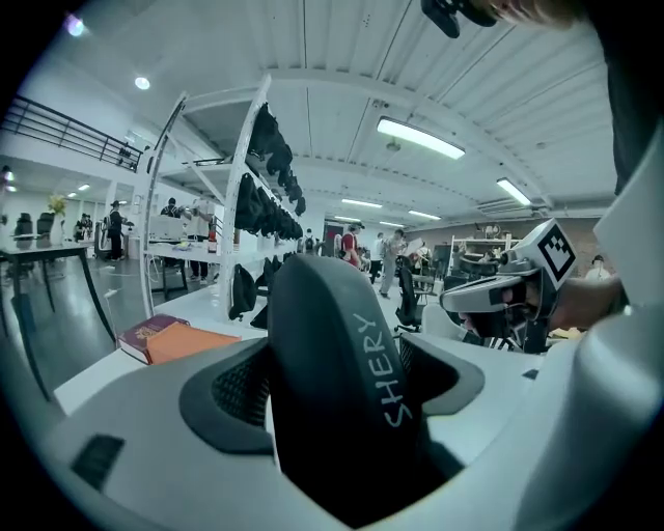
Input: What's the camera's distance to point (x=299, y=368)? (Unit: meters) Roughly is fine.
Output: 0.09 m
Input: What's the camera's distance to point (x=330, y=288)? (Unit: meters) Roughly is fine.
Output: 0.10 m
Input: What's the camera's distance to point (x=403, y=154)? (Unit: meters) Roughly is fine.
Output: 2.24 m
Input: What's the camera's distance to point (x=347, y=119)? (Unit: meters) Roughly is fine.
Output: 1.67 m
Input: What's the camera's distance to point (x=472, y=317)? (Unit: meters) Roughly is fine.
Output: 0.17 m
